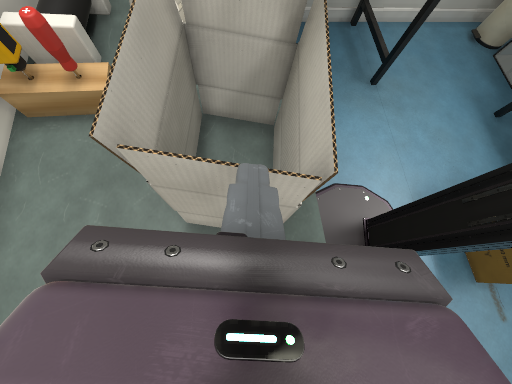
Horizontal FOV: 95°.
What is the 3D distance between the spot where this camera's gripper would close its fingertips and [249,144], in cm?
37.8

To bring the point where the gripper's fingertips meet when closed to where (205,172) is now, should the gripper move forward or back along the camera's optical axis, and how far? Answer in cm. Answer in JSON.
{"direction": "forward", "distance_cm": 4.3}

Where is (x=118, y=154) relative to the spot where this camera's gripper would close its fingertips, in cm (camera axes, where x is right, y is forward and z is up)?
(-12.1, 4.8, 2.3)

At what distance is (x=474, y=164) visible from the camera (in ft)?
5.037

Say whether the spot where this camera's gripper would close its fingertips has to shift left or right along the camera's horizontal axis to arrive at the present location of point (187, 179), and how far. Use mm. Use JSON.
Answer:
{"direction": "left", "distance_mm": 64}

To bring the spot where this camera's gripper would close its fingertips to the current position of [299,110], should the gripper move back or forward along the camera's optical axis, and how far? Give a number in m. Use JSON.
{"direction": "forward", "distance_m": 0.143}

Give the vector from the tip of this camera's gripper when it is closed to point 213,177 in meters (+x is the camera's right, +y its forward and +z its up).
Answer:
(-0.036, 0.052, 0.003)

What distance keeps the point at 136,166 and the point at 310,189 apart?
6.27 inches

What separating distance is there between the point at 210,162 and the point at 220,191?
68 mm

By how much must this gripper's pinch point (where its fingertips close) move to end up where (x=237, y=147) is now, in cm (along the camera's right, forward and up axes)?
(-3.8, 36.0, 8.8)

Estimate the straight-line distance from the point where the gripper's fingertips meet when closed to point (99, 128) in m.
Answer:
0.131

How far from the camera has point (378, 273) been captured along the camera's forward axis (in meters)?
0.071

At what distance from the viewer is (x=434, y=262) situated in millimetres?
1302

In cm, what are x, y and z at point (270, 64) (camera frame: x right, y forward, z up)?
(2.4, 39.2, 21.2)

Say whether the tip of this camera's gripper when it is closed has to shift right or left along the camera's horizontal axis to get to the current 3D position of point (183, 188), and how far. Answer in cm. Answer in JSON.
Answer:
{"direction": "left", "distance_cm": 7.7}

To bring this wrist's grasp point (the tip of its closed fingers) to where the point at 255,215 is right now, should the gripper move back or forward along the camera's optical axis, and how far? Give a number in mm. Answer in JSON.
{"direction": "back", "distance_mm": 53}

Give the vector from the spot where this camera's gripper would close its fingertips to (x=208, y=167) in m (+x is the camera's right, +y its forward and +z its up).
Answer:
(-0.037, 0.032, 0.010)

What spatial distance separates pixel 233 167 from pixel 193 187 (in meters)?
0.080

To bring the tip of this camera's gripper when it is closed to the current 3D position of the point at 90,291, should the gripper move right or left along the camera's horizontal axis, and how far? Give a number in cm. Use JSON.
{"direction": "left", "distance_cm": 3.6}

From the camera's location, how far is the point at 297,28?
330mm
